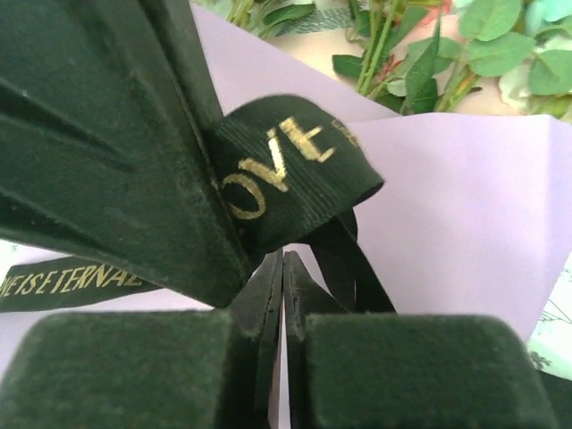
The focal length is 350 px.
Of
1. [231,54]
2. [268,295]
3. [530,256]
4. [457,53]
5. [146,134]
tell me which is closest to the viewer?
[146,134]

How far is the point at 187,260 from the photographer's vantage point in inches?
2.72

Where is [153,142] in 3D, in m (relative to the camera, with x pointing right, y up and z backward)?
(-0.021, 0.011, -0.054)

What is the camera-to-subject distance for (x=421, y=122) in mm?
192

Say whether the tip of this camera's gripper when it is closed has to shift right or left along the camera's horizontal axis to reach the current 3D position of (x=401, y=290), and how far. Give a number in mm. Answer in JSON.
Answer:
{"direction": "right", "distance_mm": 68}

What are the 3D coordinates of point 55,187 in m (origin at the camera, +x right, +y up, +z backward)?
(-0.040, 0.004, -0.060)

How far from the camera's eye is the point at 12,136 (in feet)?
0.180

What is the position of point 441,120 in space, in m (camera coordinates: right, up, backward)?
(0.084, 0.051, -0.191)

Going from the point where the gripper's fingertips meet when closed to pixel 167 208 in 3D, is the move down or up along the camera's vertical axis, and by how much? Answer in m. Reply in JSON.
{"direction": "up", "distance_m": 0.020}

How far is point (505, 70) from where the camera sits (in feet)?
0.744

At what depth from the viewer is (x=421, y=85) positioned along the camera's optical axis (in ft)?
0.717

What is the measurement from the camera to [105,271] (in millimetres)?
169

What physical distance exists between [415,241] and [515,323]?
0.070 m

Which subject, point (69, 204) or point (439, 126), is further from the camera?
point (439, 126)

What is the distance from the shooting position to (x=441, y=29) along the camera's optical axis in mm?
255

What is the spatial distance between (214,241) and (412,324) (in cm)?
4.2

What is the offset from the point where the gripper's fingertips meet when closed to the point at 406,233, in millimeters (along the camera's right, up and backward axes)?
(70, 7, -54)

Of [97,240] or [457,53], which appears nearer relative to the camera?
[97,240]

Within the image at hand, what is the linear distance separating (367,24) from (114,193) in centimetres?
28.3

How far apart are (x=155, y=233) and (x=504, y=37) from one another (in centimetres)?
25.9

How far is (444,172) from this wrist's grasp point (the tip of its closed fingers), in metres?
0.107

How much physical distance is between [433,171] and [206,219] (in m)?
0.163

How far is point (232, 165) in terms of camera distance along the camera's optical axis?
0.062m

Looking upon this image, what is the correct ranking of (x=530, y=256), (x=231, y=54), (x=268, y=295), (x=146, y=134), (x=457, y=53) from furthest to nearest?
1. (x=457, y=53)
2. (x=231, y=54)
3. (x=530, y=256)
4. (x=268, y=295)
5. (x=146, y=134)

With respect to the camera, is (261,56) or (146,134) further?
(261,56)

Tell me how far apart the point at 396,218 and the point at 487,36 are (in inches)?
5.48

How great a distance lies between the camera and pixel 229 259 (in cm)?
6.8
